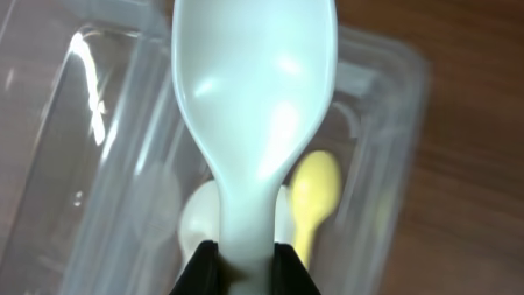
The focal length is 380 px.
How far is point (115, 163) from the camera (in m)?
0.309
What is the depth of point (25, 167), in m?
0.321
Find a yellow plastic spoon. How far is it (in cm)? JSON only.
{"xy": [314, 181], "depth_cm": 26.9}
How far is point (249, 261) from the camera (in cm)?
8.9
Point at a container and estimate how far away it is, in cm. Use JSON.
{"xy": [51, 147], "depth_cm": 32.0}
